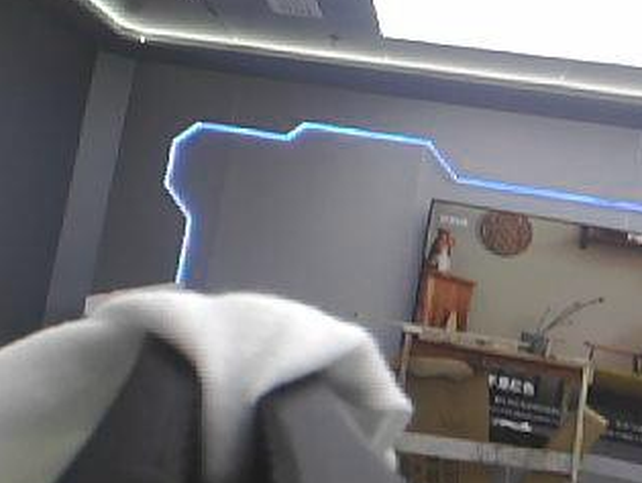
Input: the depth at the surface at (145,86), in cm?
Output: 679.8 cm
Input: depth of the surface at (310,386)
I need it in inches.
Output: 4.1 in
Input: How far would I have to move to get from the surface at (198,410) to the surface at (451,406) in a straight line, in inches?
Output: 194.3 in
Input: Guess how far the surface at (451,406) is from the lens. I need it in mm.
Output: 4939 mm
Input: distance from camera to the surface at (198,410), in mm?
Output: 99 mm
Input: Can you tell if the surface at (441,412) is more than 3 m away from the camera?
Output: yep
